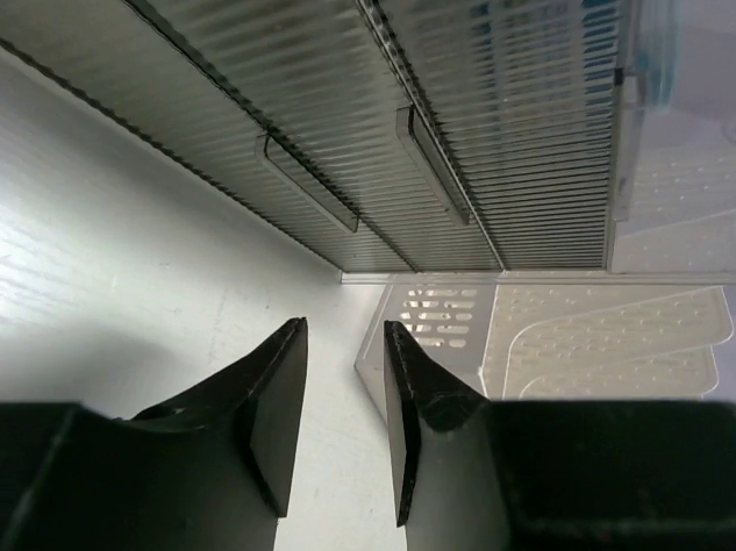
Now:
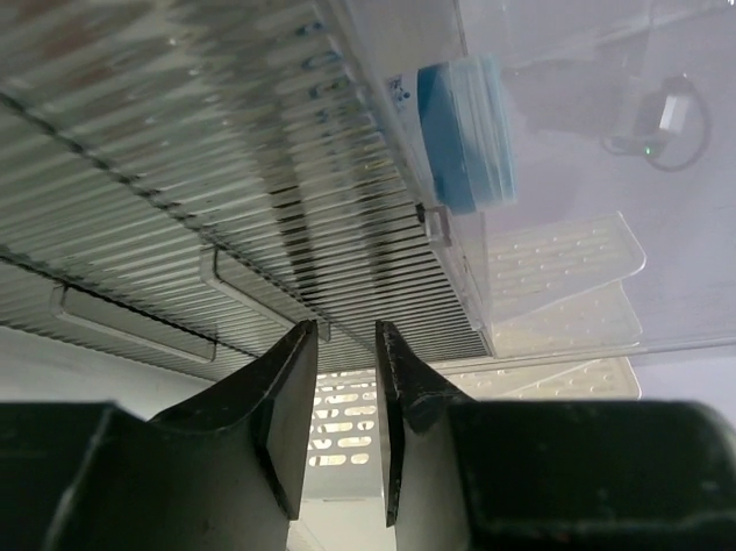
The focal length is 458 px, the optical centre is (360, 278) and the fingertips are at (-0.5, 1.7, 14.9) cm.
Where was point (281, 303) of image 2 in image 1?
[447, 179]
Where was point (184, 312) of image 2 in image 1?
[347, 183]
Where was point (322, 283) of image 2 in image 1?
[488, 163]
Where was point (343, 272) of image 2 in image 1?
[512, 153]
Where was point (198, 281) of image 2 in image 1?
[380, 144]
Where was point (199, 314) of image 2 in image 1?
[358, 183]
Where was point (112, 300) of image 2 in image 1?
[295, 157]
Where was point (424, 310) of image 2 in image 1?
[568, 208]
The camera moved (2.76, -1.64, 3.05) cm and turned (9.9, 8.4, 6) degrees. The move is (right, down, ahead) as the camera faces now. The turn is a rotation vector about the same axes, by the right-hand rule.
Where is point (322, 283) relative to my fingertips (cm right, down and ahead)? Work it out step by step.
Match in image 1: (488, 163)
Lens distortion: small
Corrected for the turn = (488, 163) rotated by (-9.9, -8.4, -6) degrees = (407, 238)
Disparity in x = 407 - 322 = 85 px
Pixels from centre = 407 - 360 = 47 px
Depth = (focal length × move right - pixels from centre × move ahead) / disparity = (458 × 2.76 - 47 × 3.05) / 85 = (1264.08 - 143.35) / 85 = 1120.73 / 85 = 13.2 cm
Right of the camera = (x - centre x) × depth / focal length = (322 - 360) × 13.2 / 458 = -1.1 cm
Down from the camera = (y - centre y) × depth / focal length = (283 - 278) × 13.2 / 458 = 0.1 cm
From the fingertips = (right, down, depth) - fingertips = (-1.1, 0.1, 13.2) - (-0.5, 1.7, 14.9) = (-0.6, -1.6, -1.7) cm
Between the fingers? no
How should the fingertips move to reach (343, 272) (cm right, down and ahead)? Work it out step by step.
Match in image 1: (512, 153)
Lens distortion: small
Corrected for the turn = (512, 153) rotated by (-9.9, -8.4, -6) degrees = (428, 227)
Disparity in x = 428 - 343 = 85 px
Pixels from centre = 428 - 360 = 68 px
Depth = (focal length × move right - pixels from centre × move ahead) / disparity = (458 × 2.76 - 68 × 3.05) / 85 = (1264.08 - 207.4) / 85 = 1056.68 / 85 = 12.4 cm
Right of the camera = (x - centre x) × depth / focal length = (343 - 360) × 12.4 / 458 = -0.5 cm
Down from the camera = (y - centre y) × depth / focal length = (272 - 278) × 12.4 / 458 = -0.2 cm
From the fingertips = (right, down, depth) - fingertips = (-0.5, -0.2, 12.4) - (-0.5, 1.7, 14.9) = (0.0, -1.9, -2.5) cm
Between the fingers? no
